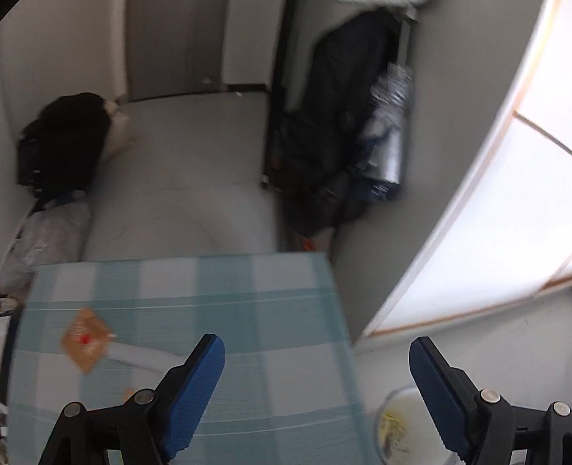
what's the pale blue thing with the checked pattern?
it looks like a checked cloth covering a table.
Is the spot at (x=182, y=123) less than 800 mm out from the lens?
No.
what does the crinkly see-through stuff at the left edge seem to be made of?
it seems to be made of thin clear plastic.
Quick one: depth of the spot near (x=85, y=342)? Tell me briefly.
That's 248 mm.
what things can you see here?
there's a table with a checked cloth, a small orange-brown square, a white stick-like item, dark things hanging up, a black item on the left and two gripper fingers.
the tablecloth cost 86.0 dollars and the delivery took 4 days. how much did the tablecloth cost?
the tablecloth cost 86.0 dollars.
